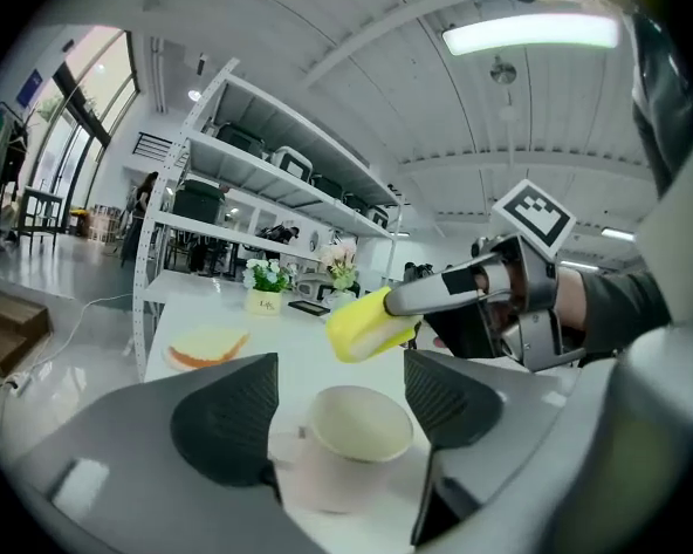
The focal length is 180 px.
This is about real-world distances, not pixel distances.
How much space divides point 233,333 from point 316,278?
125.1 cm

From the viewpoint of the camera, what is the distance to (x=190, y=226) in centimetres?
63.3

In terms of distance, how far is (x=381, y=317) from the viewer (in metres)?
0.15

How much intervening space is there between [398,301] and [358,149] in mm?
2631

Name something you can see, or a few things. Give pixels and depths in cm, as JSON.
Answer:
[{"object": "brush", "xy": [369, 326], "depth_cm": 15.2}, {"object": "cup", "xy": [354, 432], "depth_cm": 9.8}]

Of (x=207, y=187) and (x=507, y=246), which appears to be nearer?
(x=507, y=246)

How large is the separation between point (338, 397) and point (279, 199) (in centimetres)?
160.0

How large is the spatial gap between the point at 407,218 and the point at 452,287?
5.29m

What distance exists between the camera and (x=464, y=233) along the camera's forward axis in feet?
14.70

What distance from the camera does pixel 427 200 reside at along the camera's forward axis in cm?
356.7

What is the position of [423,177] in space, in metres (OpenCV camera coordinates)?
(1.402, -1.810, 2.797)

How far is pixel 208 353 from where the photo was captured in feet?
0.72

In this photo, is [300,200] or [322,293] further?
[322,293]

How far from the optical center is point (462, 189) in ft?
8.94

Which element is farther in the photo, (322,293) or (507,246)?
(322,293)

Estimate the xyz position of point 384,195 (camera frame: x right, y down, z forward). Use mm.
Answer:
(405, -871, 1743)

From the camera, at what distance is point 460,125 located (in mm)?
1454

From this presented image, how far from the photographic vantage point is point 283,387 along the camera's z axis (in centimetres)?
24.3
